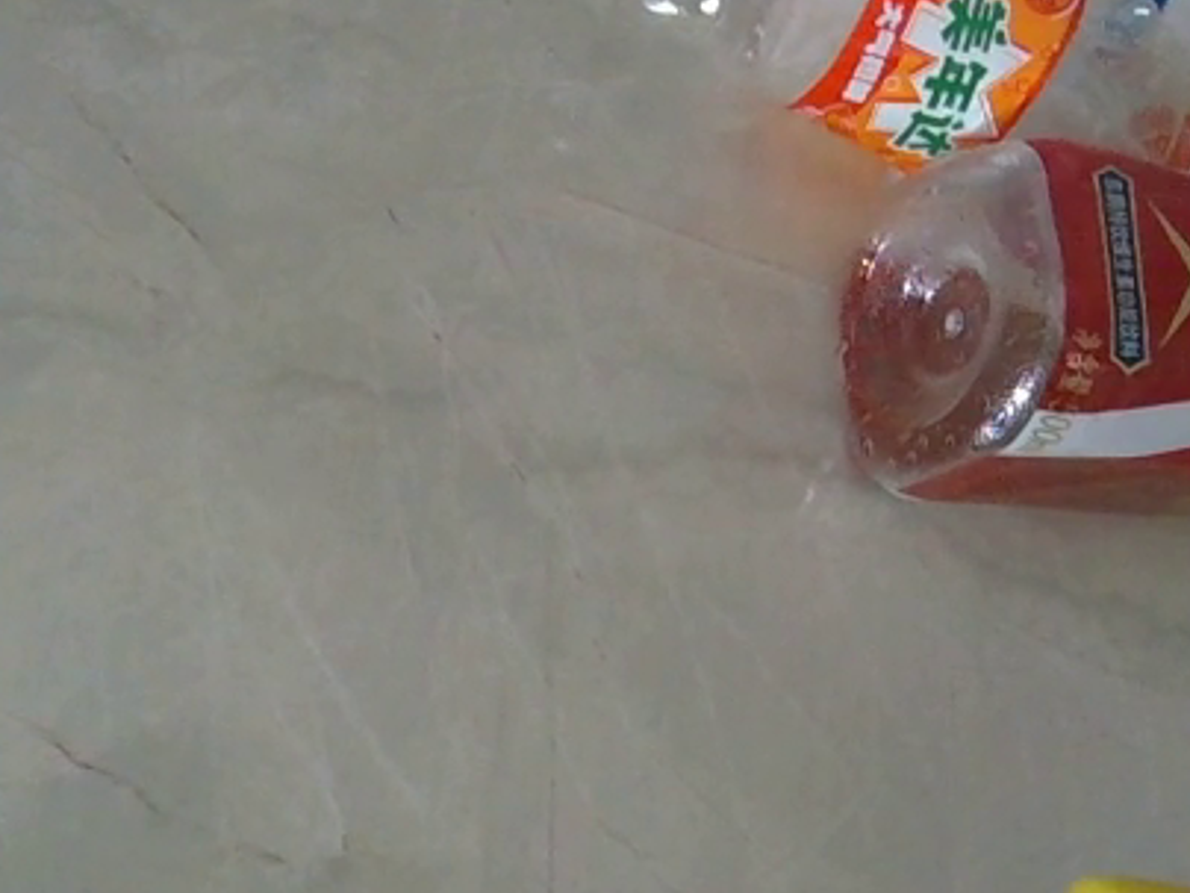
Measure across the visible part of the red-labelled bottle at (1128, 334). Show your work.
True span ≈ 6.8 cm
Endpoints: (1128, 157), (1128, 505)
Span in pixels = 505 - 157 = 348 px
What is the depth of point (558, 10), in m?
0.264
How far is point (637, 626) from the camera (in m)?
0.233
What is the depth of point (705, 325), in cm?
25.4
